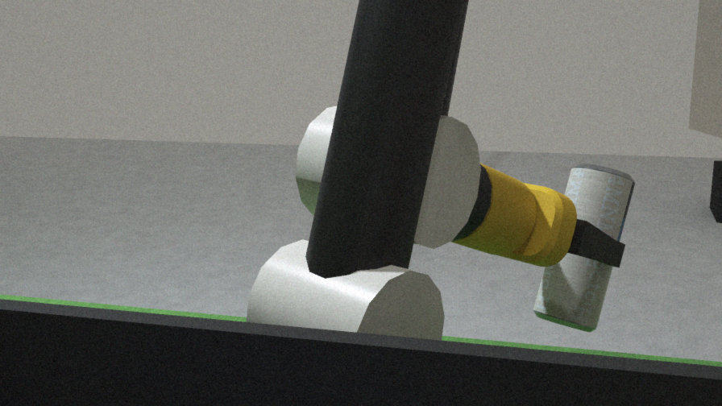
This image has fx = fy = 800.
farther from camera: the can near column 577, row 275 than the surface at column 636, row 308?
No
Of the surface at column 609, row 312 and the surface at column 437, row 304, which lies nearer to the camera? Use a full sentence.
The nearer to the camera, of the surface at column 609, row 312 and the surface at column 437, row 304, is the surface at column 437, row 304.
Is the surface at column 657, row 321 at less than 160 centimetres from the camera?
No
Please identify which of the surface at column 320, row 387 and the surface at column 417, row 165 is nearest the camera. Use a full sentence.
Of the surface at column 320, row 387 and the surface at column 417, row 165, the shallower in depth is the surface at column 320, row 387.
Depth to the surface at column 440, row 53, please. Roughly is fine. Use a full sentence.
From where the picture was taken, the surface at column 440, row 53 is about 44 centimetres away.
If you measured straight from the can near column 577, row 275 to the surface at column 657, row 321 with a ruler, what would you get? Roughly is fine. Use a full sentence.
A string stretched from the can near column 577, row 275 to the surface at column 657, row 321 would measure 190 centimetres.
